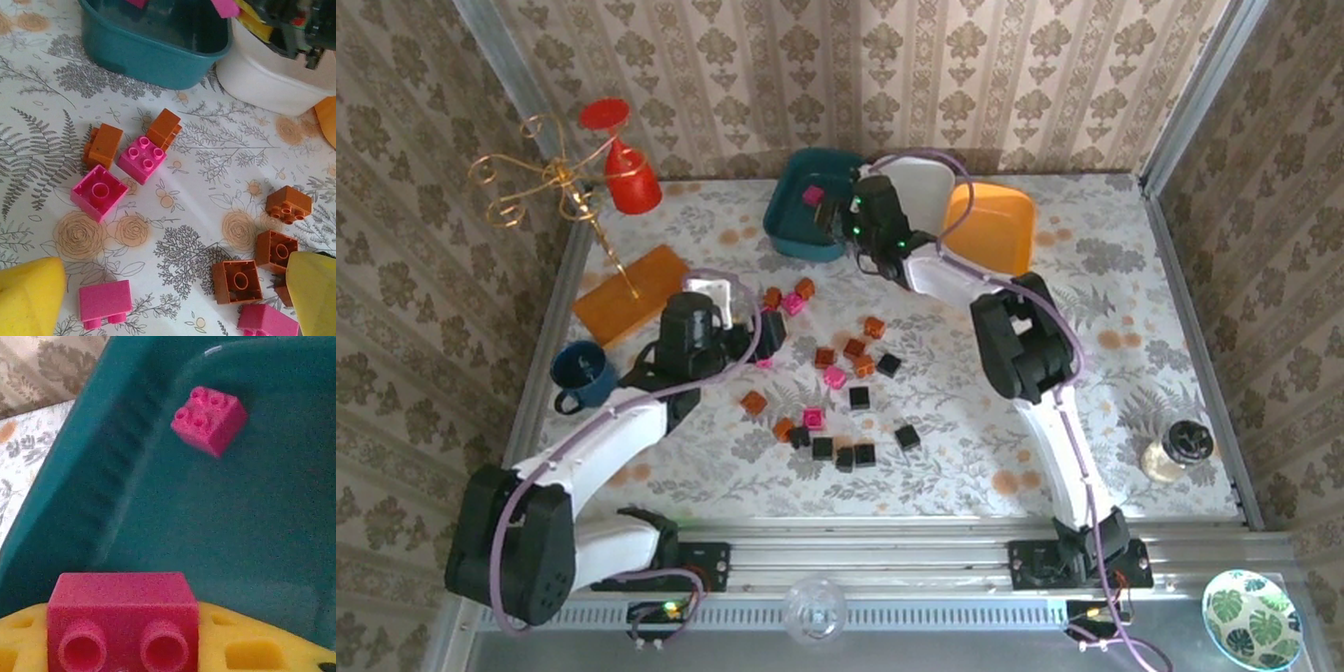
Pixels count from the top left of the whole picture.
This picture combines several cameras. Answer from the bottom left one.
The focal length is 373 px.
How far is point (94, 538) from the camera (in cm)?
24.3
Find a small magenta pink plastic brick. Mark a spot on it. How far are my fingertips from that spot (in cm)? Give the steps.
Where the fingertips would meet: at (120, 624), depth ≈ 9.3 cm
Small magenta pink plastic brick: at (123, 631), depth ≈ 7.3 cm
Forward = object depth - fingertip depth = 7.3 - 9.3 = -2.0 cm
Right of the fingertips ≈ 0.0 cm
Down from the fingertips ≈ -0.6 cm
Distance = sqrt(forward^2 + right^2 + down^2) = sqrt((-2.0)^2 + 0.0^2 + (-0.6)^2) = 2.1 cm
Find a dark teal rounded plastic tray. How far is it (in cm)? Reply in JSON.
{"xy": [265, 522], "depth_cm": 19.1}
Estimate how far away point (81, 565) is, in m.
0.238
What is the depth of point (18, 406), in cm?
43.1
